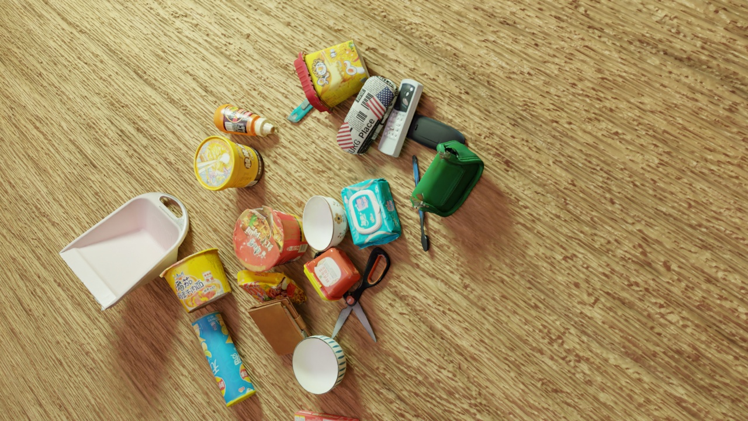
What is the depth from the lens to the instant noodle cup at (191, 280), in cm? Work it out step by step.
Edges: (161, 277), (217, 249)
True size across the view ≈ 14.6 cm
Apparent size = √((217 − 161)² + (277 − 249)²) = 63 px
Focal length ≈ 540 px
Distance from the camera = focal length × true size ÷ apparent size = 540 × 14.6 ÷ 63 = 125.1 cm
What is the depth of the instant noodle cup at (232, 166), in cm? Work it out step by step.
Edges: (193, 162), (263, 163)
True size across the view ≈ 15.8 cm
Apparent size = √((263 − 193)² + (163 − 162)²) = 70 px
Distance from the camera = focal length × true size ÷ apparent size = 540 × 15.8 ÷ 70 = 121.9 cm
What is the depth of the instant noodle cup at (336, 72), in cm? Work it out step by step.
Edges: (303, 90), (366, 66)
True size across the view ≈ 13.5 cm
Apparent size = √((366 − 303)² + (90 − 66)²) = 67 px
Distance from the camera = focal length × true size ÷ apparent size = 540 × 13.5 ÷ 67 = 108.8 cm
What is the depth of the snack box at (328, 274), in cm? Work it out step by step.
Edges: (315, 257), (342, 298)
True size across the view ≈ 9.6 cm
Apparent size = √((342 − 315)² + (298 − 257)²) = 49 px
Distance from the camera = focal length × true size ÷ apparent size = 540 × 9.6 ÷ 49 = 105.8 cm
